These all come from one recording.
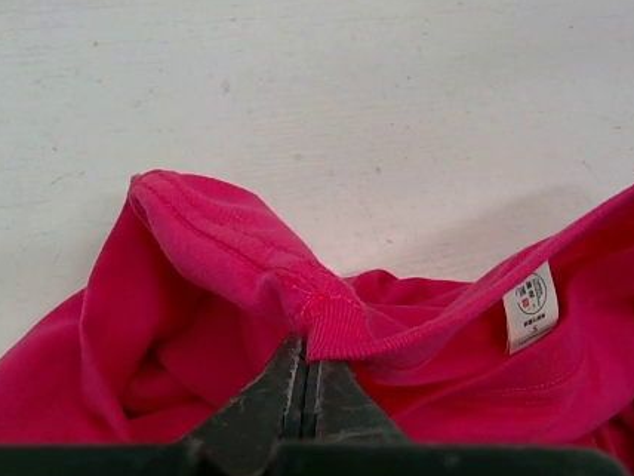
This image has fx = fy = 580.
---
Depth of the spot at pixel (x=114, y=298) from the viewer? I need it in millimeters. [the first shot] About 227 mm
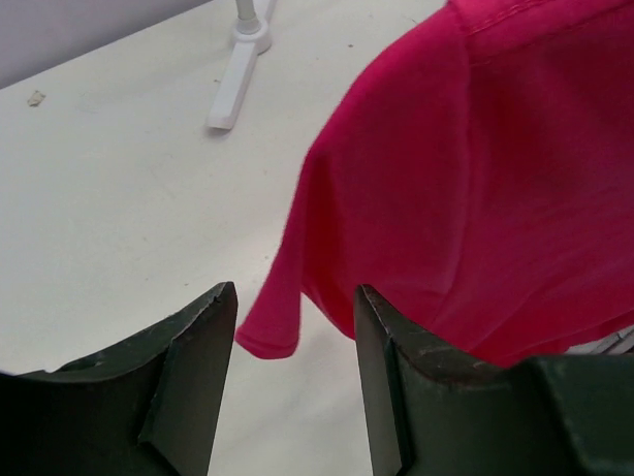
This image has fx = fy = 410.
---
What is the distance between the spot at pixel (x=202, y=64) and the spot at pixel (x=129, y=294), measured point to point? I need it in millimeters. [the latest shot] About 360 mm
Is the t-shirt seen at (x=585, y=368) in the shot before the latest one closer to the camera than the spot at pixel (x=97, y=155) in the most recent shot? Yes
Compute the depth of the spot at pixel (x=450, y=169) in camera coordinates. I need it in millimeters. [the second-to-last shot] About 306 mm
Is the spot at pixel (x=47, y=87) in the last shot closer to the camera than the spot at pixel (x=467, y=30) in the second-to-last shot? No
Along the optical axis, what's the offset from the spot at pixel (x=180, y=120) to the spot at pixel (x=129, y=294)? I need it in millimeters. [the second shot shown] About -109 mm
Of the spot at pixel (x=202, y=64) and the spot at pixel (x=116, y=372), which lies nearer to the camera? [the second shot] The spot at pixel (x=116, y=372)
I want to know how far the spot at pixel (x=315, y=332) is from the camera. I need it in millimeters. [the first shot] About 135 mm
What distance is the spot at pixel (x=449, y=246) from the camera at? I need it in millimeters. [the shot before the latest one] About 291 mm
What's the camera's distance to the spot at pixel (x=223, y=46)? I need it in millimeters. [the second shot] About 618 mm
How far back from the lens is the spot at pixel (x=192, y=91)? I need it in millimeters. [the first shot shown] About 305 mm
